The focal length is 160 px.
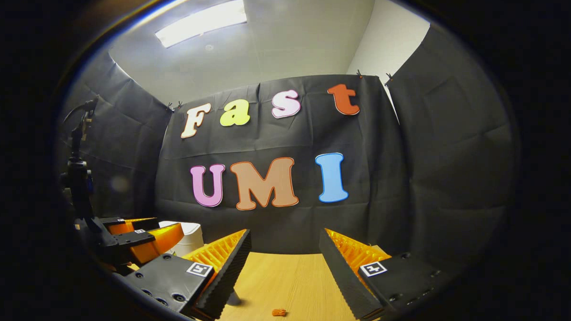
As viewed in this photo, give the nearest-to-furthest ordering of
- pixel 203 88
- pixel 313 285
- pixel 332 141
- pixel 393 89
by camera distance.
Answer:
1. pixel 313 285
2. pixel 332 141
3. pixel 393 89
4. pixel 203 88

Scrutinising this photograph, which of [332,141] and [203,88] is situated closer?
[332,141]

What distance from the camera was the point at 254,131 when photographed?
933 millimetres

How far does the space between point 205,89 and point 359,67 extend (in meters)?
2.37

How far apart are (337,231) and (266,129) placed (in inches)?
30.56

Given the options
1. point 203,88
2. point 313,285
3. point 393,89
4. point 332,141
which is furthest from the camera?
point 203,88

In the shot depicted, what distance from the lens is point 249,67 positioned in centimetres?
186.1

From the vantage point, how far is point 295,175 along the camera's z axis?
31.76 inches

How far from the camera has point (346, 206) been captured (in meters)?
0.73

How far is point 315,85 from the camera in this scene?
3.311 feet

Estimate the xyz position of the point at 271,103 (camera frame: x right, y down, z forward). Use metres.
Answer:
(-0.093, -0.444, 0.996)

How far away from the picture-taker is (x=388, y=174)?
75.6 centimetres

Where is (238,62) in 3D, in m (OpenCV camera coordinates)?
(-0.636, -1.581, 1.720)

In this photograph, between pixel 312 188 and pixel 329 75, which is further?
pixel 329 75

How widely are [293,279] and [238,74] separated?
2.62 metres

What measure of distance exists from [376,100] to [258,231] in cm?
122.5

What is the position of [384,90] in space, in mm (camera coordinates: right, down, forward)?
(773, -653, 942)

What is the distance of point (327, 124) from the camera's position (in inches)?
34.47

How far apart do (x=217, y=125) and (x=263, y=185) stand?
58.1 cm

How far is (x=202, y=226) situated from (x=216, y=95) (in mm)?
1156

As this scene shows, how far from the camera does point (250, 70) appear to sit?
1906 millimetres

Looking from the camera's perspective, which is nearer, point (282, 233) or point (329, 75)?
point (282, 233)

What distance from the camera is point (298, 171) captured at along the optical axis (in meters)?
0.81
